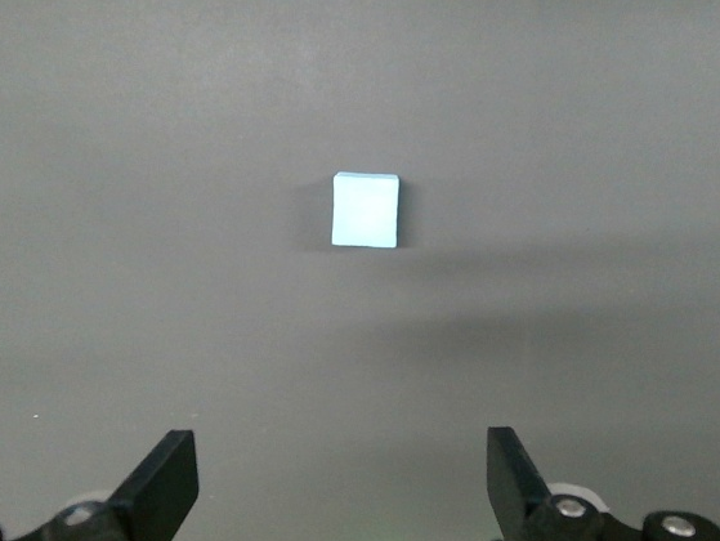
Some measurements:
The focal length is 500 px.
Q: Would you say the spot at pixel <640, 403> is behind the blue cube at pixel <366, 211>, depth-wise, from the camera's view?
A: Yes
Q: Straight-line distance, the spot at pixel <165, 76> to the blue cube at pixel <366, 211>?
A: Approximately 0.238 m
Q: Could you work out the distance between the spot at pixel <299, 441> and the spot at pixel <265, 294>?
A: Approximately 0.181 m
Q: Which of the spot at pixel <165, 76> and the spot at pixel <558, 450> is the camera farther from?
A: The spot at pixel <558, 450>
